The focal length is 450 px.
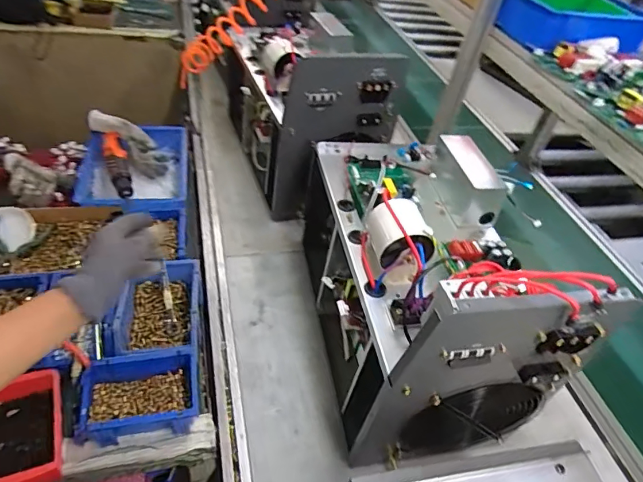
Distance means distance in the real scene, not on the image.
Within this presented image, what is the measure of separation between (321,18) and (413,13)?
61.69 inches

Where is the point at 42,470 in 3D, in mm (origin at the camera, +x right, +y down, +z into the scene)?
(-336, 277, 540)

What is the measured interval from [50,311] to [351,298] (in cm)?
39.8

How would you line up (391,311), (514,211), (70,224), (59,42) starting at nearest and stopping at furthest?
(391,311) < (70,224) < (514,211) < (59,42)

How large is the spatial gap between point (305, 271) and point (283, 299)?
0.092m

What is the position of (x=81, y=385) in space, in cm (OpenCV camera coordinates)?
(-33.9, 20.4, 63.2)

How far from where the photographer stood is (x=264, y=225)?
102.4 centimetres

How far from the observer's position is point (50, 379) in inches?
25.05

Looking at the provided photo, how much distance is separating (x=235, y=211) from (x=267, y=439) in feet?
1.732

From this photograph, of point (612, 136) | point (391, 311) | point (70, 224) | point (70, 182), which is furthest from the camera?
point (70, 182)

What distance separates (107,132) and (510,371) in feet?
3.115

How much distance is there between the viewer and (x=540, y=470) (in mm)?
459

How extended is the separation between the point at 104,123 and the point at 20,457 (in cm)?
69.5

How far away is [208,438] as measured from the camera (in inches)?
25.41

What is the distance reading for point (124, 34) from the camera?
5.339 ft

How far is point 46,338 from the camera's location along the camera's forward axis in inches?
17.51

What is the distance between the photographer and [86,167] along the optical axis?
0.982m

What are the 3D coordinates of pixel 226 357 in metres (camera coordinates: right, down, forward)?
(-0.166, 0.204, 0.780)

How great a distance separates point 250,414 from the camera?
0.721 m

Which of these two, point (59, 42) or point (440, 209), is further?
point (59, 42)

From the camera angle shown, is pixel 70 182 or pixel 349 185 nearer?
pixel 349 185

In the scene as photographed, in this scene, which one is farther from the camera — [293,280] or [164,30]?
[164,30]

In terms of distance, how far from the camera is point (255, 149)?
1215 mm
